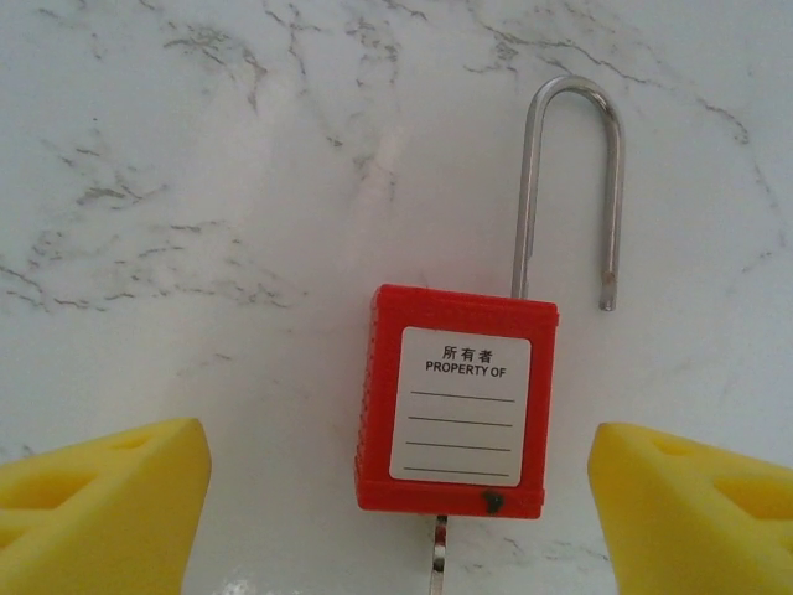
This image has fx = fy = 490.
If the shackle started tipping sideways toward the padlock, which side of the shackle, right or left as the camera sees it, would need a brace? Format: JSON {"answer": "left"}
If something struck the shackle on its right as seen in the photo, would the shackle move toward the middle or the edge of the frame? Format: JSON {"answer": "the middle"}
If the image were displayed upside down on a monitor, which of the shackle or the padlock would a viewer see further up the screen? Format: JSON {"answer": "the padlock"}
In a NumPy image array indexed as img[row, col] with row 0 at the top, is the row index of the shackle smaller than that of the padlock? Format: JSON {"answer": "yes"}
